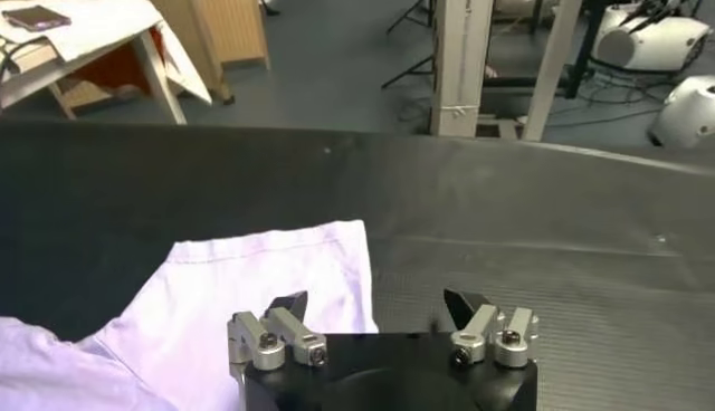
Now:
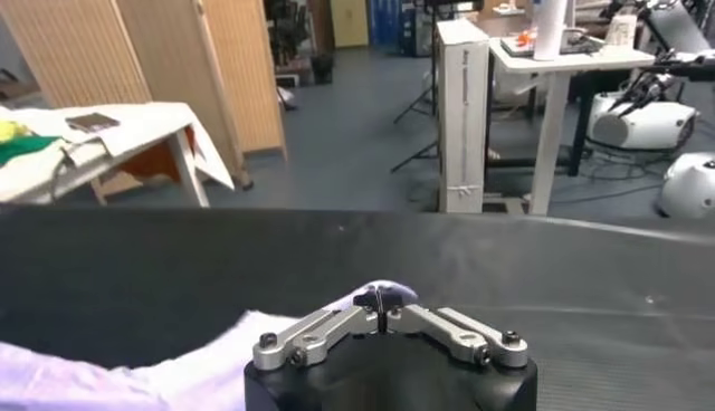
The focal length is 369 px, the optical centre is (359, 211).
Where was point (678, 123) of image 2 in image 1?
[689, 42]
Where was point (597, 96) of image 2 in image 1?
[608, 9]
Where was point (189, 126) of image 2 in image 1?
[155, 28]
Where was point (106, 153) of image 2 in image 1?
[57, 57]
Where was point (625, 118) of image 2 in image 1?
[634, 35]
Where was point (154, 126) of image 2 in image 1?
[112, 26]
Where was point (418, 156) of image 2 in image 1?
[411, 72]
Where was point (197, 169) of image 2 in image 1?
[168, 79]
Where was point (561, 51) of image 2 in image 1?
out of view
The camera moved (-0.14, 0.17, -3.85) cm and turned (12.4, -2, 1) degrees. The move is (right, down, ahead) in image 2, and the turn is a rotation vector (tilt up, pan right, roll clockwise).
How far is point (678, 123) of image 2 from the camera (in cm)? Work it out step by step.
Match in image 1: (689, 42)
Lens distortion: small
Without the rotation = (689, 42) rotated by (-12.4, 2, -1) degrees = (685, 122)
Shift in x = 685 - 678 = 7 px, too small to triangulate
Depth by eye ≈ 207.8 cm
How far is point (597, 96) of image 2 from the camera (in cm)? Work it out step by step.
Match in image 1: (608, 9)
Lens distortion: small
Without the rotation = (608, 9) rotated by (-12.4, 2, -1) degrees = (601, 96)
Shift in x = 601 - 597 = 4 px, too small to triangulate
Depth by eye ≈ 223.7 cm
